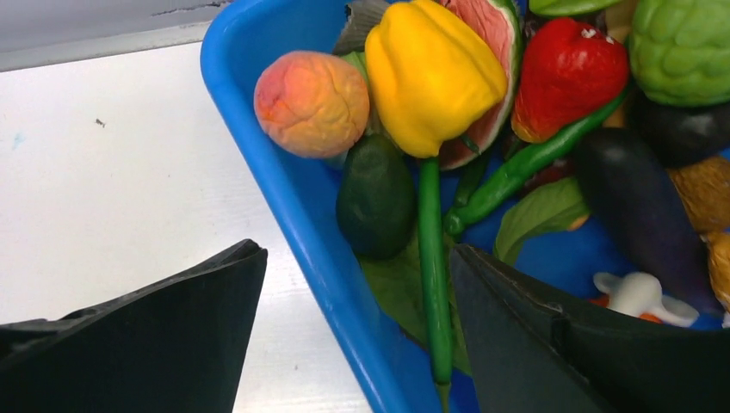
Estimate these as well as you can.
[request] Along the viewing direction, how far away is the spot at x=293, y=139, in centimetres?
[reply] 21.1
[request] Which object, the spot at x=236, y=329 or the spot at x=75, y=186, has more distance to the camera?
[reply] spot at x=75, y=186
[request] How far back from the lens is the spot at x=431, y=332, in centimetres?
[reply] 23.7
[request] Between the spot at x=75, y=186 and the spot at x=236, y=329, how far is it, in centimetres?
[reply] 33.8
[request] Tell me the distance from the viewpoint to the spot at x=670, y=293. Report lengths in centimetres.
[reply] 25.7
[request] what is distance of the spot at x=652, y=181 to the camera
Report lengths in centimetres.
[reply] 22.1
